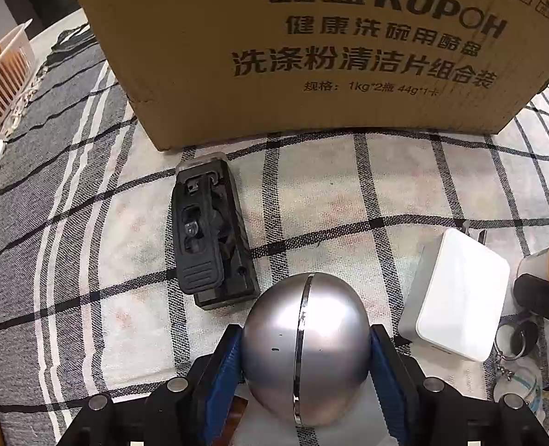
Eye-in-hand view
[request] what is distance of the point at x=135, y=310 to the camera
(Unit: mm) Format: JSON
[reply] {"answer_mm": 127}
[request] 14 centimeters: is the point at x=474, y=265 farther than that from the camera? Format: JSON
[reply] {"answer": false}
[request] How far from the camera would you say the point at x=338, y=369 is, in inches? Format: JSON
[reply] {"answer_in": 3.5}
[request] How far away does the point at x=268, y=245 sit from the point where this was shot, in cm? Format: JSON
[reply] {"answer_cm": 13.6}
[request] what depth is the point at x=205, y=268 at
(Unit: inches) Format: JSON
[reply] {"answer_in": 3.4}
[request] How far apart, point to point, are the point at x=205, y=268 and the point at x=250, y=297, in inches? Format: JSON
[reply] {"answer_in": 1.4}
